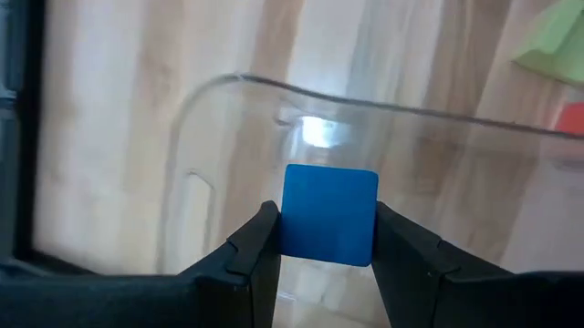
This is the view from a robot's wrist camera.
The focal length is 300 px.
Question: Could you tell me the width of the blue block at pixel 329,199 in inches? Tell me briefly.
Answer: Width-wise, the blue block at pixel 329,199 comes in at 1.2 inches.

Question: Find the depth of the blue block at pixel 329,199. Use inches. Tell me briefly.
Answer: The blue block at pixel 329,199 is at a depth of 3.7 inches.

